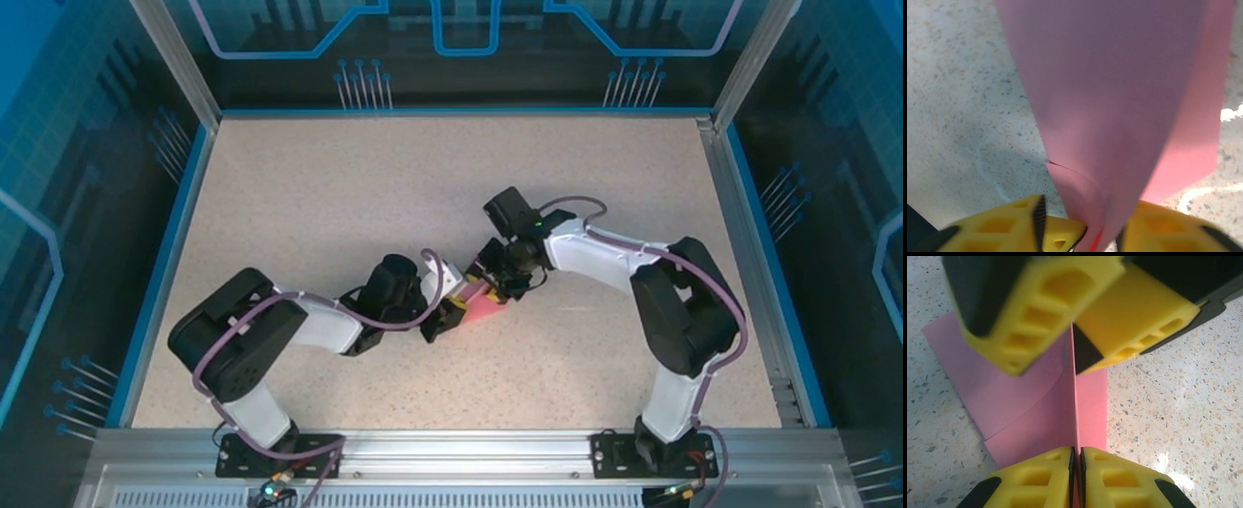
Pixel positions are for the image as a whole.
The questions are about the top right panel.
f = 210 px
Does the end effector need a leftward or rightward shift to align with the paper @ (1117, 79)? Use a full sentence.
The paper @ (1117, 79) is positioned to the gripper's right.
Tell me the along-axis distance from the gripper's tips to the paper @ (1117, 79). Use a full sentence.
To be level with the paper @ (1117, 79), the gripper must still advance 24 mm.
